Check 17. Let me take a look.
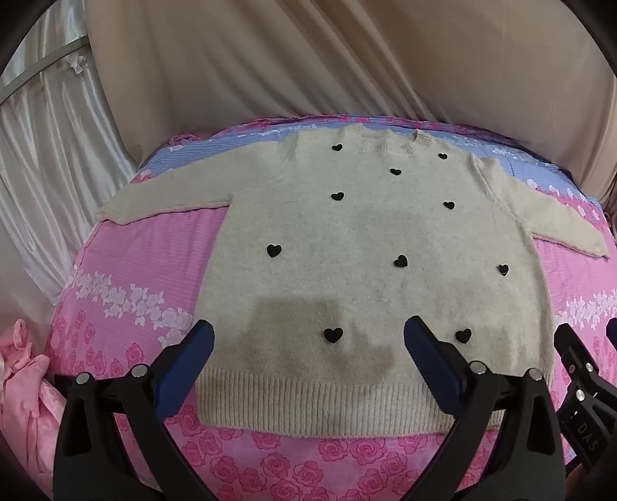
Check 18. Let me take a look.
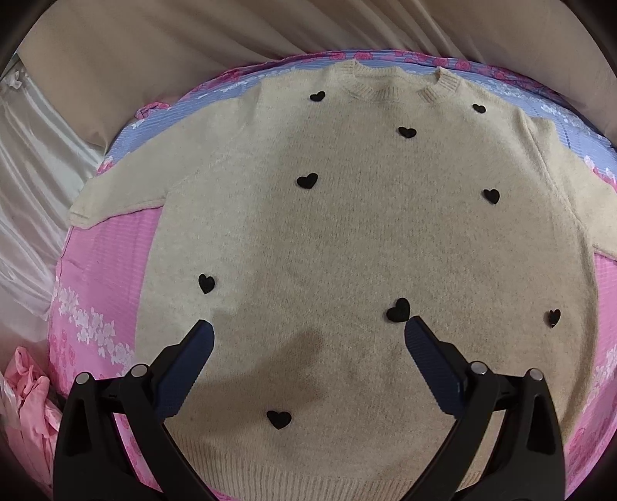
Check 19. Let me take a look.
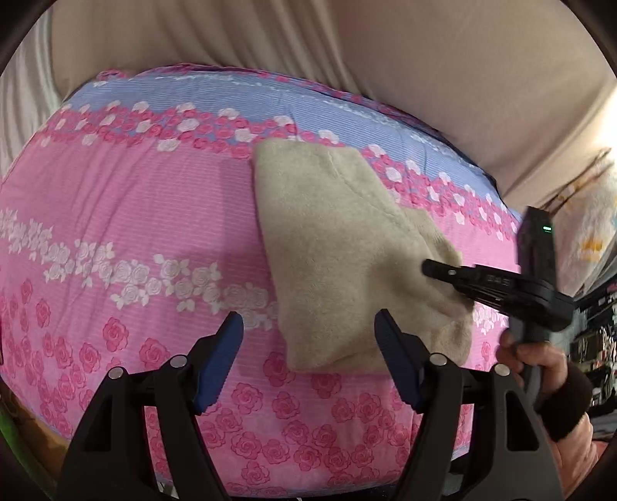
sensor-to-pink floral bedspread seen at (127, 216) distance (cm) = 24.3
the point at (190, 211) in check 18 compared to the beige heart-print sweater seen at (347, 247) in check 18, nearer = beige heart-print sweater seen at (347, 247) in check 18
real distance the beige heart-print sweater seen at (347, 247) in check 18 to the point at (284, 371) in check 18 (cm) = 10.9
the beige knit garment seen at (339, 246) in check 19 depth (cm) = 24.2
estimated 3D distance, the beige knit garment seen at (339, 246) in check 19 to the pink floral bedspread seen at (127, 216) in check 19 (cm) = 27.1
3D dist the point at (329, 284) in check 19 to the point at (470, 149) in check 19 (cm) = 62.1
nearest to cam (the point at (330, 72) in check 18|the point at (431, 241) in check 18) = point at (431, 241) in check 18
